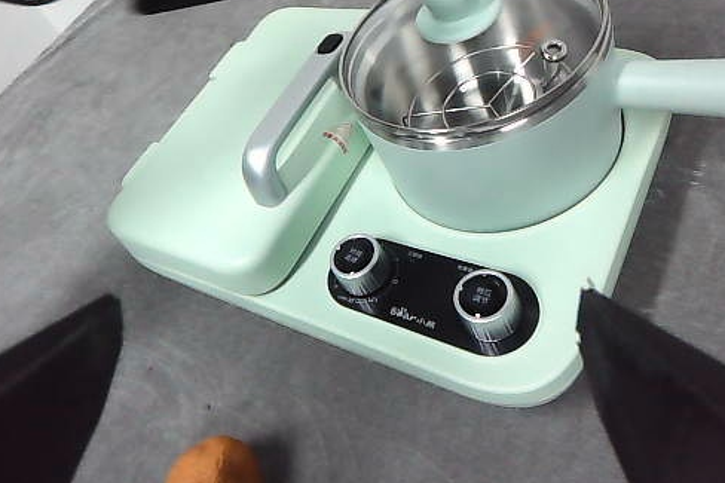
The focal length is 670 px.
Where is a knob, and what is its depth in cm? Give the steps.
Location: (488, 305)
Endpoints: (471, 272), (504, 337)
Size in pixels = √((504 − 471)² + (337 − 272)²) = 73 px
Actual size ≈ 3.8 cm
Depth = focal length × actual size ÷ size in pixels = 670 × 3.8 ÷ 73 = 34.9 cm
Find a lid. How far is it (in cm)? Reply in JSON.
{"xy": [480, 45], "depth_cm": 37.5}
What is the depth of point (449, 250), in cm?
40.9
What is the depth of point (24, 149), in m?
0.788
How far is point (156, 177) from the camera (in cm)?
51.4
